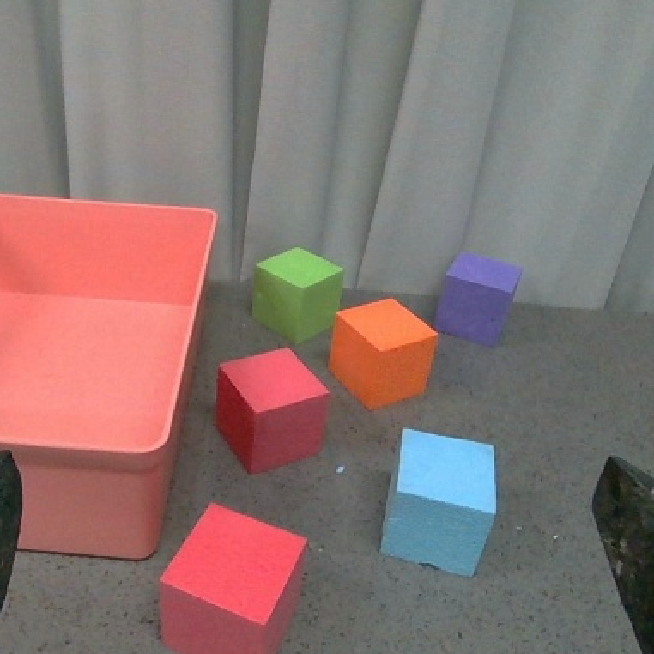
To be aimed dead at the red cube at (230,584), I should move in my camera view down.
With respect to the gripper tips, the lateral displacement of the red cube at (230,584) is 14 mm left.
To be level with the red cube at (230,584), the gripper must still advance 160 mm.
